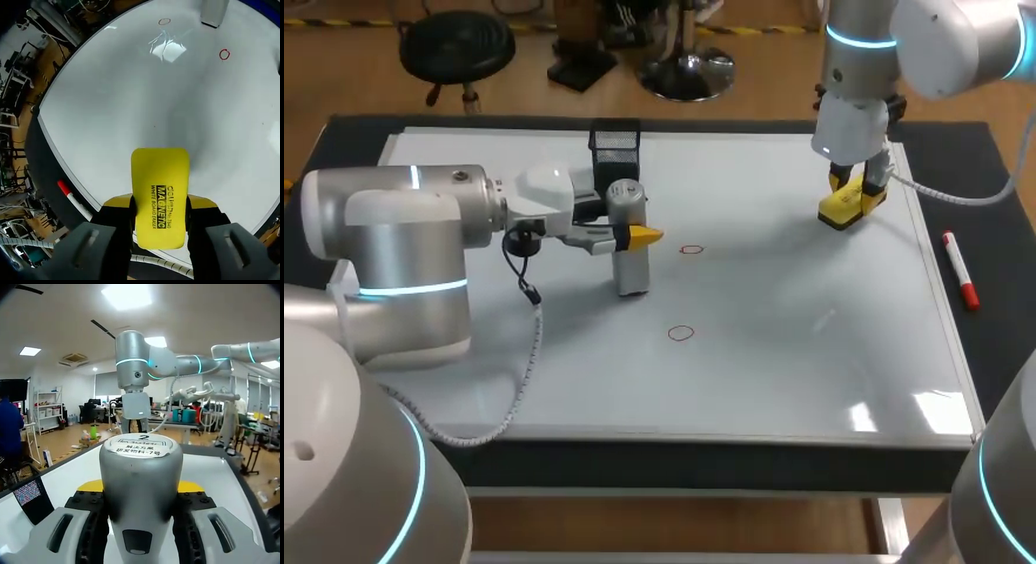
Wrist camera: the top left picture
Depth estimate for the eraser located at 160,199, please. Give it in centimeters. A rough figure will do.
9 cm
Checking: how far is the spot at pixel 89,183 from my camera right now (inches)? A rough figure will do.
8 in
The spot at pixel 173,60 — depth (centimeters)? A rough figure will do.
17 cm
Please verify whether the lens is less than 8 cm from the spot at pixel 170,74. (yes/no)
no
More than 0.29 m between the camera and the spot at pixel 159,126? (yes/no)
no
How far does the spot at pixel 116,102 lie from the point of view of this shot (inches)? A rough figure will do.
7 in
